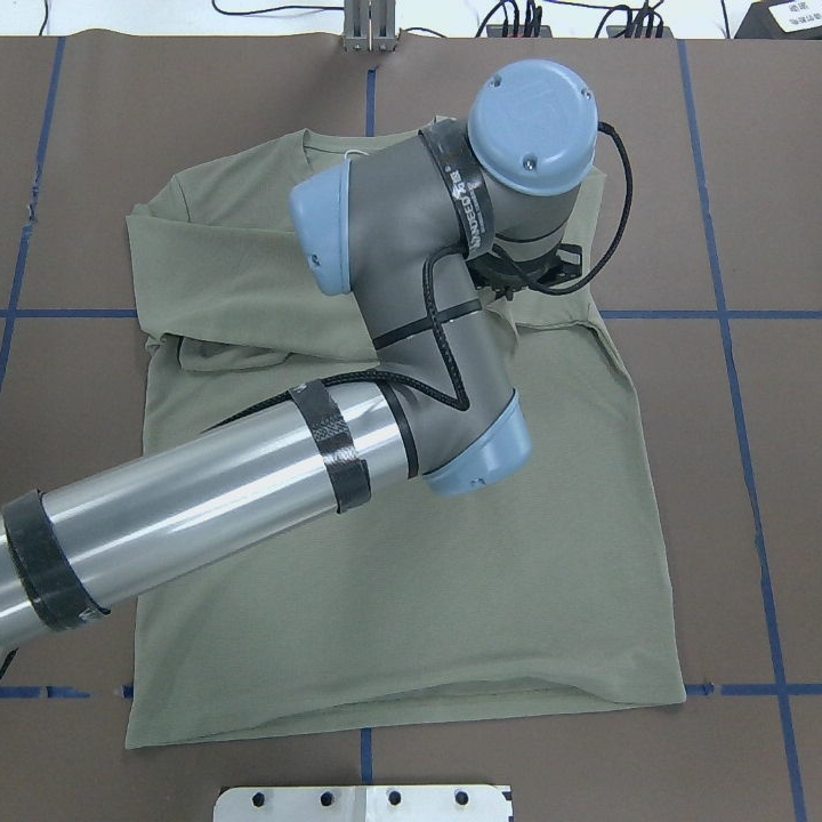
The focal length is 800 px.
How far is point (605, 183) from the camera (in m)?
0.96
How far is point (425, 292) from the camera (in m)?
0.49
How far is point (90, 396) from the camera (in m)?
0.86
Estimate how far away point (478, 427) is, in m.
0.49
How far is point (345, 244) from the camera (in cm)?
48.8
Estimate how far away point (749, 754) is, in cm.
74.1
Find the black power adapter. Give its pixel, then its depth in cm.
(764, 18), 111.7 cm
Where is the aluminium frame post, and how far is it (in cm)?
(369, 24), 99.0 cm
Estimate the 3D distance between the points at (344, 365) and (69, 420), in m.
0.30
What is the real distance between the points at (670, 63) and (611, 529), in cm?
62.5
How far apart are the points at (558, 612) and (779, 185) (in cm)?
59.3
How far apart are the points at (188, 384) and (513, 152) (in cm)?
51.1
